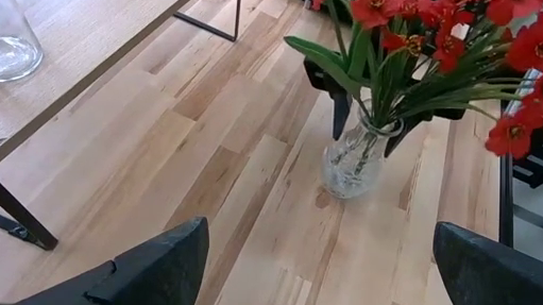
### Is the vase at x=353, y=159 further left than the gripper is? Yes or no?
No.

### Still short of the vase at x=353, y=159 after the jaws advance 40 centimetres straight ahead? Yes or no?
No.

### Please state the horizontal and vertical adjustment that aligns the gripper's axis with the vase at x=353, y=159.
Right by 5.8 centimetres, down by 6.5 centimetres.

